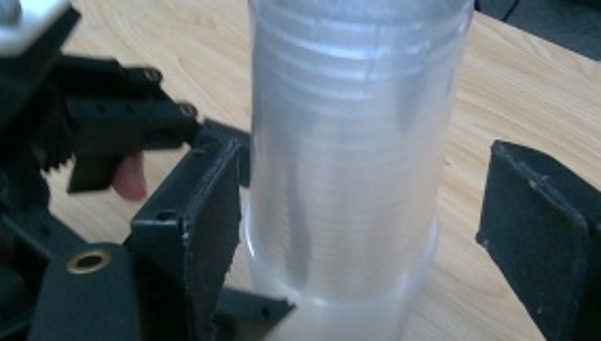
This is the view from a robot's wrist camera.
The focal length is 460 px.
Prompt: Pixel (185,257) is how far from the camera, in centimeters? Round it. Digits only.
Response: 7

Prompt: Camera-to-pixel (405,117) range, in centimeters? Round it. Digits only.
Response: 10

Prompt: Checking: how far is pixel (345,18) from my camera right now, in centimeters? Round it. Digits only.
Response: 10

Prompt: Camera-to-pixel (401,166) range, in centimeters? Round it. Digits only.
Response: 11

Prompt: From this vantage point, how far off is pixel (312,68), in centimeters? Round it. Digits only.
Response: 10

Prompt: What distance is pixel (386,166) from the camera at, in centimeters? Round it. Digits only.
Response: 11

